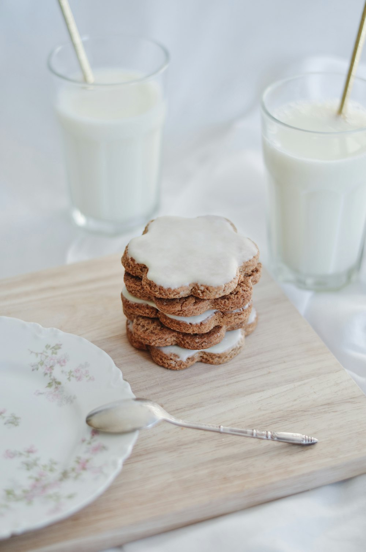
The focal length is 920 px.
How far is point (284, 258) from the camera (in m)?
0.624
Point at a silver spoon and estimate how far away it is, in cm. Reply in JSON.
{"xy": [156, 413], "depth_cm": 47.6}
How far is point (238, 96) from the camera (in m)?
0.779
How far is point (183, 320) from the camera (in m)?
0.511
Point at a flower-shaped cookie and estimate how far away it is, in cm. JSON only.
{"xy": [190, 256], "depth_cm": 51.7}
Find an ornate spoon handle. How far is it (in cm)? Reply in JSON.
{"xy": [247, 433], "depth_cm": 48.1}
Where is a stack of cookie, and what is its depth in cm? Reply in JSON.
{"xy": [189, 291], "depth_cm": 50.2}
